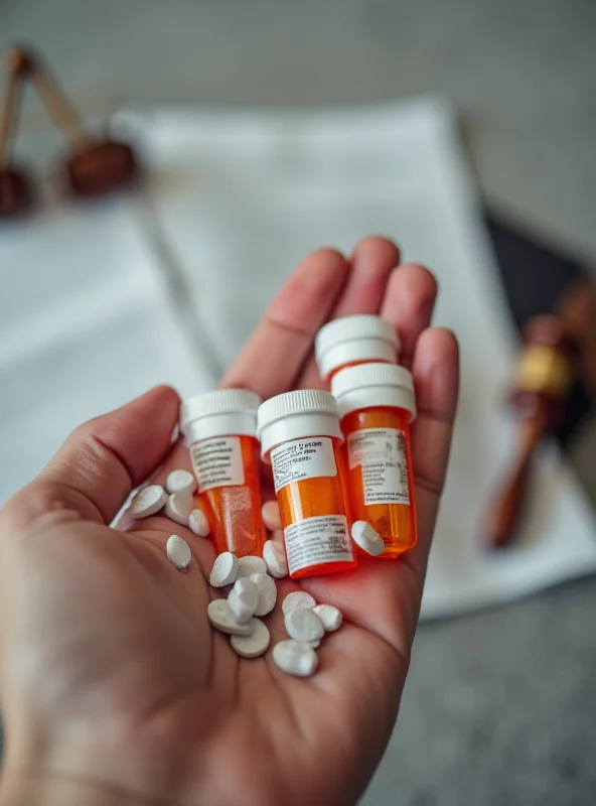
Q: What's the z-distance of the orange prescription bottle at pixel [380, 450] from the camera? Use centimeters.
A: 36.0 cm
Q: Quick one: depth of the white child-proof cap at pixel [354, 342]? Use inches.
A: 15.1 in
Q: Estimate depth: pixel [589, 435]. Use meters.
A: 0.515 m
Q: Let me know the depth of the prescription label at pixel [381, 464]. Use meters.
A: 0.358 m
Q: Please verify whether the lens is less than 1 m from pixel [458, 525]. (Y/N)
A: Y
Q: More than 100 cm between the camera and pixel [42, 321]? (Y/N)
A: N
